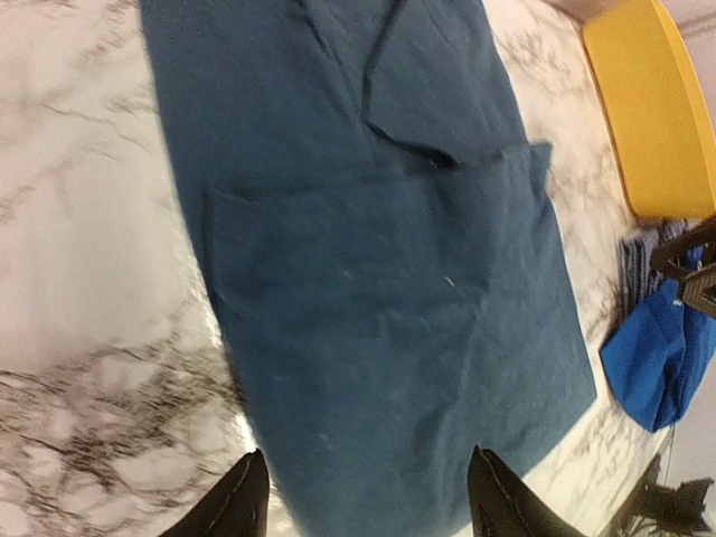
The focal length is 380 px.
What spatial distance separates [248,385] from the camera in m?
0.164

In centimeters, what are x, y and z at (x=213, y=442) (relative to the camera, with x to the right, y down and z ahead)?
(-7.2, 7.8, 15.7)

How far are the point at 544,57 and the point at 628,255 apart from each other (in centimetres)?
23.9

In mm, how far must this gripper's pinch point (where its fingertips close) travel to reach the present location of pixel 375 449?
109

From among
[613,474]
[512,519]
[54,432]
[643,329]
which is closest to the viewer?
[512,519]

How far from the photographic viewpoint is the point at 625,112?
35.4 centimetres

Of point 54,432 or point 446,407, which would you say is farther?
point 446,407

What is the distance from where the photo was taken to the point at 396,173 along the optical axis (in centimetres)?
21.2

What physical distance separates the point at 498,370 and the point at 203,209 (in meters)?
0.211

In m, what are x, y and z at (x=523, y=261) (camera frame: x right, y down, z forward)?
(0.117, -0.011, 0.264)

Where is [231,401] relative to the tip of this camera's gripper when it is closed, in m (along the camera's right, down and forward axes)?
(-0.064, 0.005, 0.070)

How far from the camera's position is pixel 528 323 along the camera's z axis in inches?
10.44

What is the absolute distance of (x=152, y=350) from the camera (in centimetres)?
14.6

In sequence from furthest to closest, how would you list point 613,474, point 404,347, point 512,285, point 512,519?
1. point 613,474
2. point 512,285
3. point 404,347
4. point 512,519

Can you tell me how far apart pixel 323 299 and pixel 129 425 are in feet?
0.366

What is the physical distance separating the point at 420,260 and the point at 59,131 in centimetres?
20.0

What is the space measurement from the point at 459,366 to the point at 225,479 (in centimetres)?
17.4

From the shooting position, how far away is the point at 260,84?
0.174 m

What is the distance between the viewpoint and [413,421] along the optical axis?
0.672 feet

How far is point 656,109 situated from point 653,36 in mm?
89

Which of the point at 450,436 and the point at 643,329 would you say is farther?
the point at 643,329

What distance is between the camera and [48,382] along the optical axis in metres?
0.120

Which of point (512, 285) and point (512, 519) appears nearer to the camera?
point (512, 519)

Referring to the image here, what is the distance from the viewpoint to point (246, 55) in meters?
0.170

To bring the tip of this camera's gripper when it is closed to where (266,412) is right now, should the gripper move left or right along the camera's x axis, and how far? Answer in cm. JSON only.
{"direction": "left", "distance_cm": 4.7}

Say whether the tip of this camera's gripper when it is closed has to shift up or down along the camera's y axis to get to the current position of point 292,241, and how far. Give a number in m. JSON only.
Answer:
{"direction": "up", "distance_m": 0.070}

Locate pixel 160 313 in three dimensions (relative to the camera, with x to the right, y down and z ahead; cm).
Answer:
(-9.0, 1.7, 14.9)
